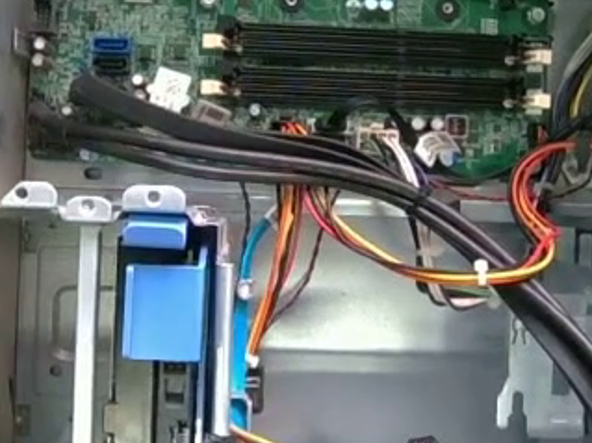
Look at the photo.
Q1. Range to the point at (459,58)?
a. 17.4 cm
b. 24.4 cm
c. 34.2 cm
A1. c

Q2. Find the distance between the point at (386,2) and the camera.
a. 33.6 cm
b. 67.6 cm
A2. a

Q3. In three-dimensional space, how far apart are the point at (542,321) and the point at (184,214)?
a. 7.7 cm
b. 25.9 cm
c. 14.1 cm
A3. c

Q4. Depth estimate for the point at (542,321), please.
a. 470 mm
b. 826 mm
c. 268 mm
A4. c

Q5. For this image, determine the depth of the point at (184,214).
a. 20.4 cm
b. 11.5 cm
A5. a

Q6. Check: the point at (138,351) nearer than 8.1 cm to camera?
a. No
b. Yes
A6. a

